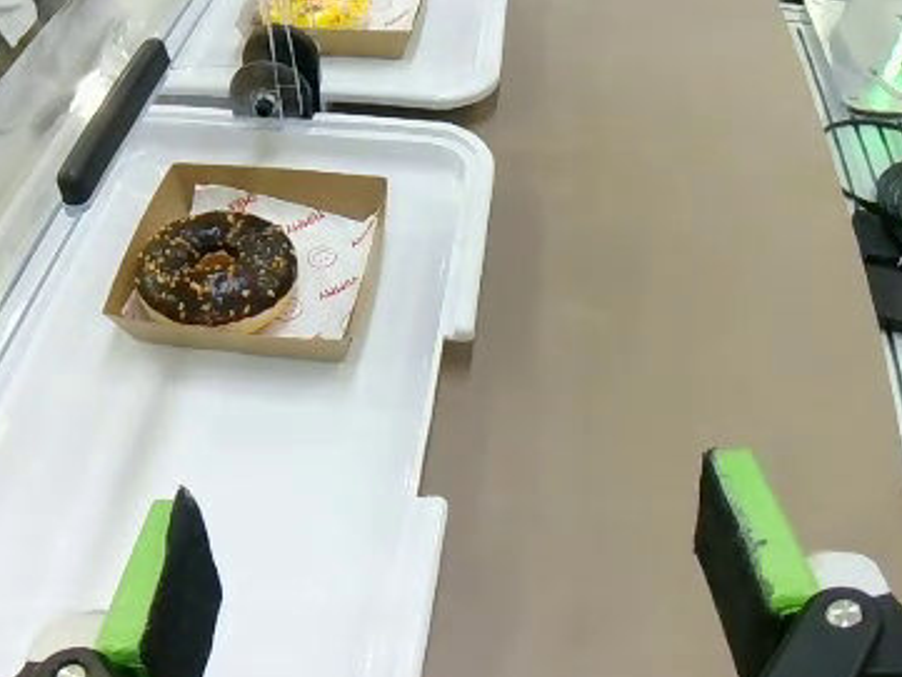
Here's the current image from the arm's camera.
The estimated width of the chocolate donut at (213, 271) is 9.2 centimetres.
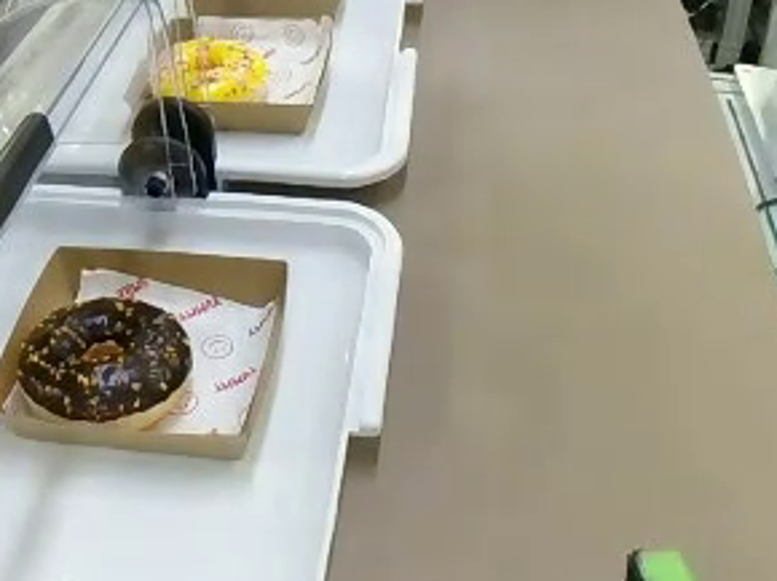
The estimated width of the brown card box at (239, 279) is 15.0 centimetres.
